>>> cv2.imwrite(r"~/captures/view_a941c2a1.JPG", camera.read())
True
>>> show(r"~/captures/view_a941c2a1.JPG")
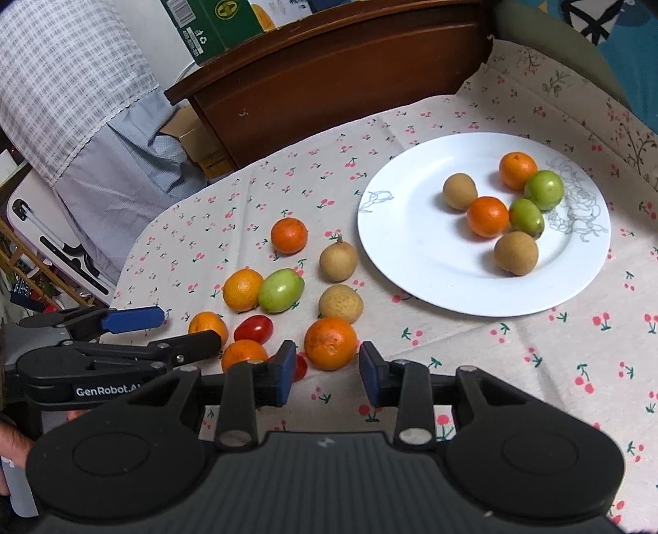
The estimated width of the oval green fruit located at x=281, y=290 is 3.7 cm.
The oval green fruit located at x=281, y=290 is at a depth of 22.1 cm.
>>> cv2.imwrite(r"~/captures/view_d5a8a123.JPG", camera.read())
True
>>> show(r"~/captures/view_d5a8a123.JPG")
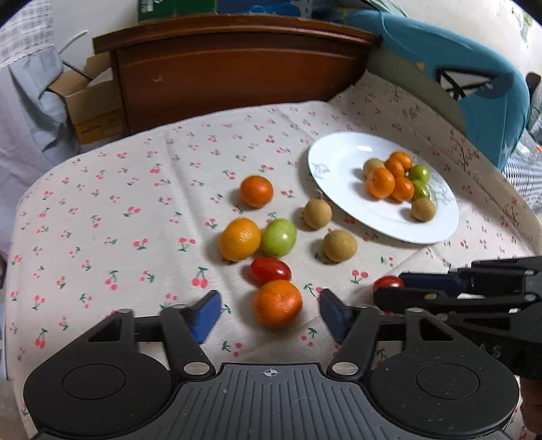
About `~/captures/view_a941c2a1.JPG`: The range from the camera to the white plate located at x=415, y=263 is 20.0 cm.
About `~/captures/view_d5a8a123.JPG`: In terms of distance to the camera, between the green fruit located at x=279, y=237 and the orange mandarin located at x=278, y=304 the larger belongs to the green fruit.
